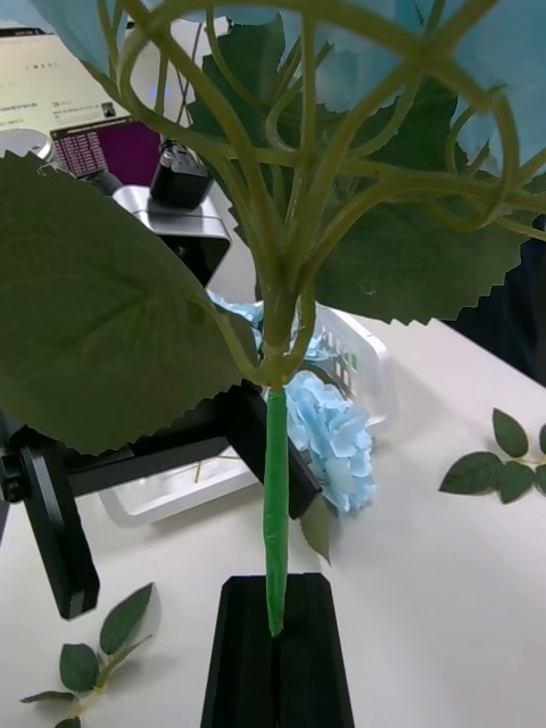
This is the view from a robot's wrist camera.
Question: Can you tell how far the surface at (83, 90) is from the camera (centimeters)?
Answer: 144.1 centimeters

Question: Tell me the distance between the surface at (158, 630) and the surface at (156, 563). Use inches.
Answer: 2.9 inches

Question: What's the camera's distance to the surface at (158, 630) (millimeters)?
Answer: 421 millimeters

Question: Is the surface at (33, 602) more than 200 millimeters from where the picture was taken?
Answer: yes

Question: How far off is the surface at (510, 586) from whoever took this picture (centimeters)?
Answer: 39.3 centimeters

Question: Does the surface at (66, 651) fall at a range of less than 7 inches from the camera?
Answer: no

